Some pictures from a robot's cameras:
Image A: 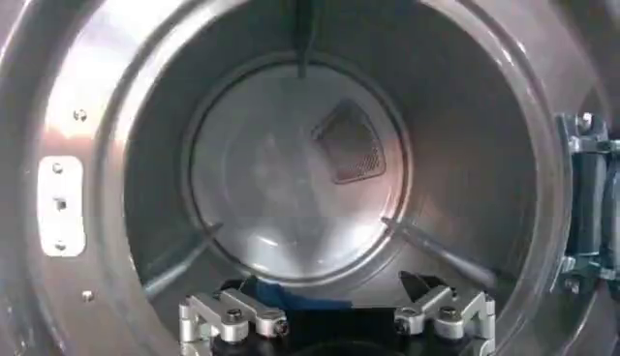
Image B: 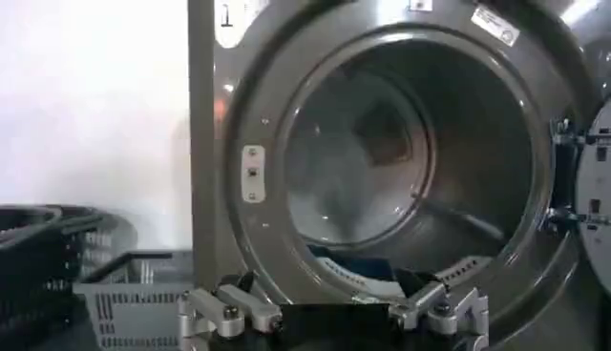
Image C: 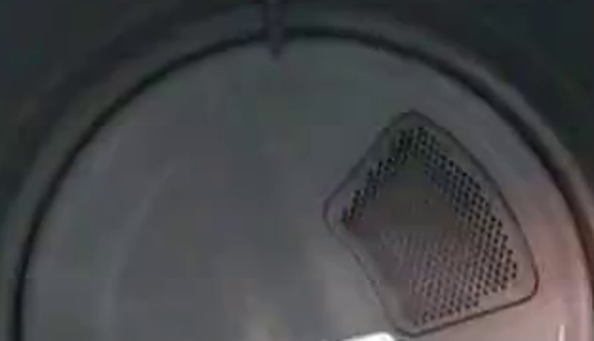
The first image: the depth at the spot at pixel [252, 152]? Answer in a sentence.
From the look of it, the spot at pixel [252, 152] is 93.5 cm from the camera.

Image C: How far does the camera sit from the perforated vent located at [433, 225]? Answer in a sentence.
The distance from the camera to the perforated vent located at [433, 225] is 69.2 cm.

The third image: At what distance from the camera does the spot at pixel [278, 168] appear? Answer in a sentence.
The distance from the camera to the spot at pixel [278, 168] is 71.4 cm.

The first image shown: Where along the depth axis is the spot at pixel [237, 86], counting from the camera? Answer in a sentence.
From the look of it, the spot at pixel [237, 86] is 87.2 cm from the camera.

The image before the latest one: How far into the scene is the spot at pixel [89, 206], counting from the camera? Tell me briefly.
The depth of the spot at pixel [89, 206] is 11.9 cm.

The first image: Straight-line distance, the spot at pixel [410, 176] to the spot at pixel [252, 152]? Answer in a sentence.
The spot at pixel [410, 176] and the spot at pixel [252, 152] sit about 46.1 cm from each other.

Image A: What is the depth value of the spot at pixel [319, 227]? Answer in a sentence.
From where the picture was taken, the spot at pixel [319, 227] is about 97.7 cm away.

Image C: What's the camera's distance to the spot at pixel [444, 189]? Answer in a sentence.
The camera is separated from the spot at pixel [444, 189] by 69.0 cm.

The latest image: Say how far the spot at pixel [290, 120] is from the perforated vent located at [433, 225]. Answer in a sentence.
Going straight from the spot at pixel [290, 120] to the perforated vent located at [433, 225] covers 19.7 cm.

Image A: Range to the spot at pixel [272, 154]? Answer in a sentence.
Seen from the camera, the spot at pixel [272, 154] lies at a depth of 94.4 cm.

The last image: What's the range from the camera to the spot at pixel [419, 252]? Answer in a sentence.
In camera coordinates, the spot at pixel [419, 252] has a depth of 69.4 cm.

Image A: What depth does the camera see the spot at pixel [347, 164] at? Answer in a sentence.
Seen from the camera, the spot at pixel [347, 164] lies at a depth of 94.9 cm.

